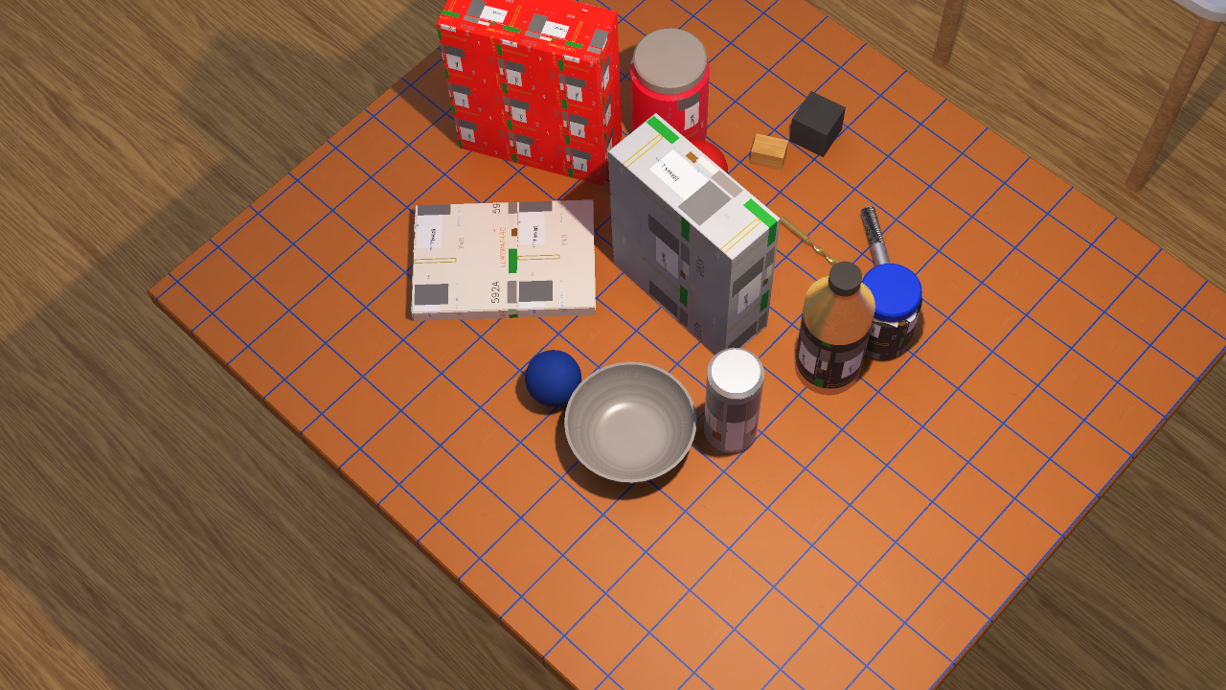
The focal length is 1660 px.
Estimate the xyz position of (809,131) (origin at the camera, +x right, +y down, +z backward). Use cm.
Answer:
(21.0, -22.8, -177.7)

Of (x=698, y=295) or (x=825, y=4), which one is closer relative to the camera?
(x=698, y=295)

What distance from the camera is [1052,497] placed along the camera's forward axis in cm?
161.7

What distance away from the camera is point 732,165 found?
180.1 cm

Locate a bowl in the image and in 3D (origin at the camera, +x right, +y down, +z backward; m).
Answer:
(630, 422), at (0.018, 0.077, -1.661)

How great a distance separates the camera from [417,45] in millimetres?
2821

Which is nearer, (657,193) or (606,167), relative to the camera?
(657,193)

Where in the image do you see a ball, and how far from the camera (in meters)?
(553,378), 1.630 meters

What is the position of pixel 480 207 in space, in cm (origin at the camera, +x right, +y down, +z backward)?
(-14.1, -14.6, -176.4)

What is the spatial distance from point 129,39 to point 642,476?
162.7 centimetres

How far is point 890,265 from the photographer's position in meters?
1.630

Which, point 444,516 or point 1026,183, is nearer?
point 444,516

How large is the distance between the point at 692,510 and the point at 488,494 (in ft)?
0.656

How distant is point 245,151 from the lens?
8.960 feet

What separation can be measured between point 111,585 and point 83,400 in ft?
1.006

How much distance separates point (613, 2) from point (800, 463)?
603 mm

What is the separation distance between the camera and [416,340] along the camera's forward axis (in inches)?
67.46

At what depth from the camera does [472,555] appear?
5.268 feet

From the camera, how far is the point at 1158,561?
2372mm
